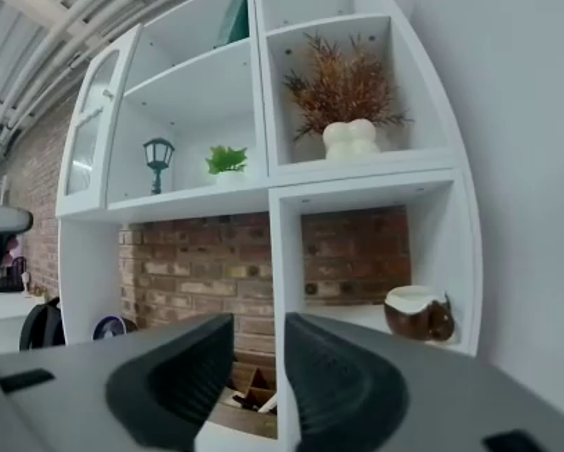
which one is more distant the cup @ (x=419, y=312) or the point at (x=56, y=230)
Answer:
The point at (x=56, y=230)
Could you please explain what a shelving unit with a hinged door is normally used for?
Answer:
It is normally used for storing and displaying household items.
What is the distance between the camera and the point at (x=75, y=207)? I need it in cm.
Answer:
About 40.5 centimeters
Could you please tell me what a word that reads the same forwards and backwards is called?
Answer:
A palindrome
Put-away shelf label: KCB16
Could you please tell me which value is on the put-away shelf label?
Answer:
The put-away shelf label says KCB16.
Which one's further back, the point at (x=128, y=168) or the point at (x=421, y=210)?
Answer:
The point at (x=128, y=168)
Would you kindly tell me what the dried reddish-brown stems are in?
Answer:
A rounded cream vase
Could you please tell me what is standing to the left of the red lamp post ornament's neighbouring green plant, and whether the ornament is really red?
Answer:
It is a small lamp post ornament, but it is dark teal rather than red.
Please identify which of the point at (x=280, y=375) and the point at (x=218, y=178) is nearest the camera.
Answer:
The point at (x=280, y=375)
